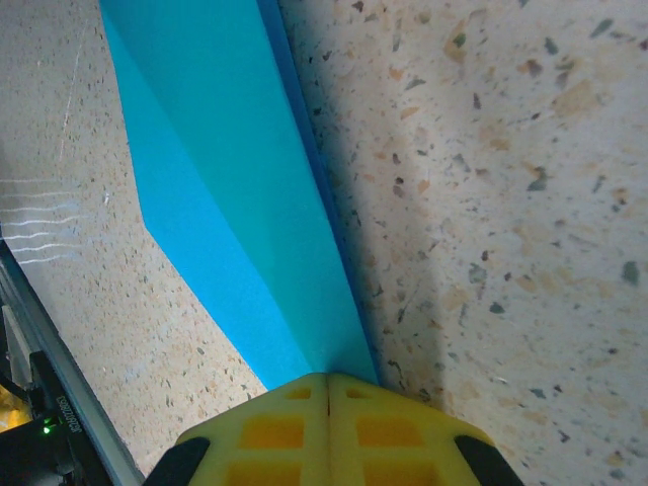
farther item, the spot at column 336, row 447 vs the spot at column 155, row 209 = spot at column 155, row 209
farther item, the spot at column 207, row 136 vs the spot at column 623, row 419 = spot at column 207, row 136
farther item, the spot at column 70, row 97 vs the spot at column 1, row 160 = spot at column 1, row 160
